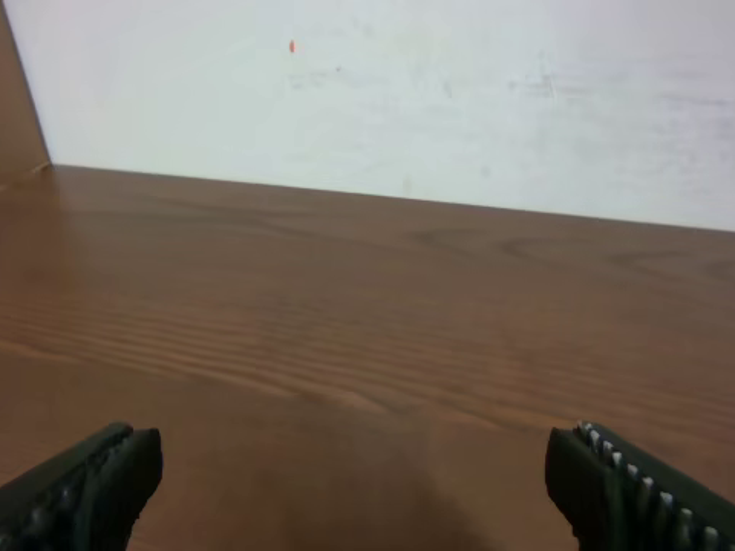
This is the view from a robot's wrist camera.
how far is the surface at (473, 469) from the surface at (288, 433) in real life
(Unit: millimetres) Close to 111mm.
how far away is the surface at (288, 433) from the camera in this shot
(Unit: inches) About 11.9in.
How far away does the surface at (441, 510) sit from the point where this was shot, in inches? About 10.4in.
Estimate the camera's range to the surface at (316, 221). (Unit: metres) Its depth is about 0.552m.
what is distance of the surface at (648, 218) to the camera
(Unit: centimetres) The surface at (648, 218) sits about 58.5cm away.
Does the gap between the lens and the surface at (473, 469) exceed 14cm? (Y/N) Y
